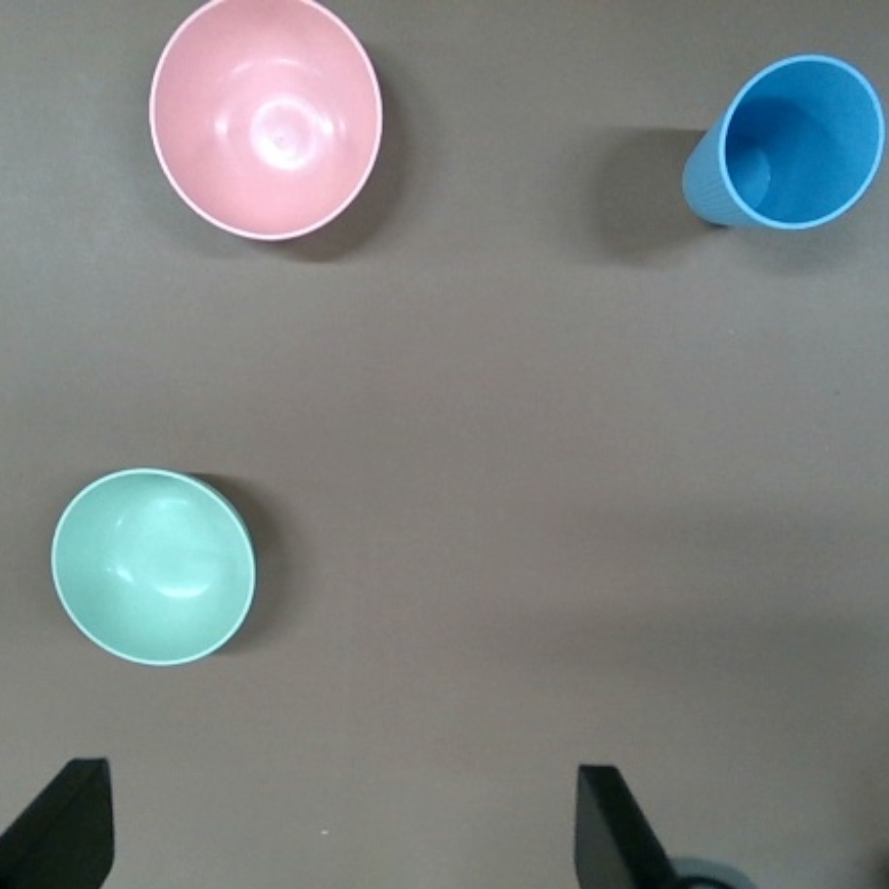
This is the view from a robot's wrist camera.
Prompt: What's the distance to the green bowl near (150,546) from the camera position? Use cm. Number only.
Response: 57.1

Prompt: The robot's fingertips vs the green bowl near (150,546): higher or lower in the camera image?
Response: lower

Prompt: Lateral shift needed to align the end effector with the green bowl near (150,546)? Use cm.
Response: left by 16.9

